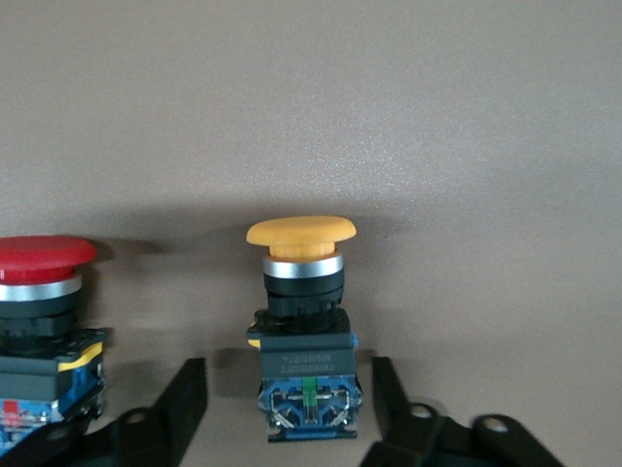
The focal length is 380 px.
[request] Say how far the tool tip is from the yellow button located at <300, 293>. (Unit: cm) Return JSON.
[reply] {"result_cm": 4.9}
